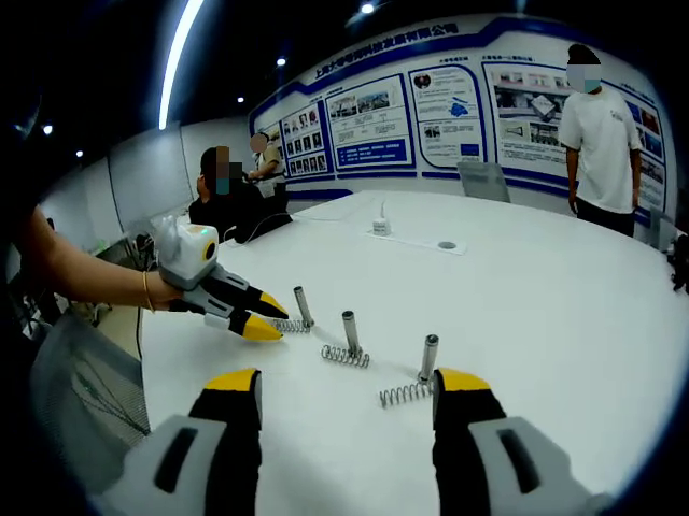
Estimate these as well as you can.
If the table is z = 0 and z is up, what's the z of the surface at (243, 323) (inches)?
1.7 inches

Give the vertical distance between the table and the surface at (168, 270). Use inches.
5.2 inches

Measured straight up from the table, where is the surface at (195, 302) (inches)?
3.3 inches

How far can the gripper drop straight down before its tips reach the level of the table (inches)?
3.4 inches

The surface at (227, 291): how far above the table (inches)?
2.5 inches

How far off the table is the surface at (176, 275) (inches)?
4.8 inches

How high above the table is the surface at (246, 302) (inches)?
1.7 inches

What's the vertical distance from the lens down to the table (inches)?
7.8 inches

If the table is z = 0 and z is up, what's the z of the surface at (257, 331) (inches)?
1.2 inches

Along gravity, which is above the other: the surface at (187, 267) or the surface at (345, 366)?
the surface at (187, 267)

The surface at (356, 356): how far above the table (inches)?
0.0 inches

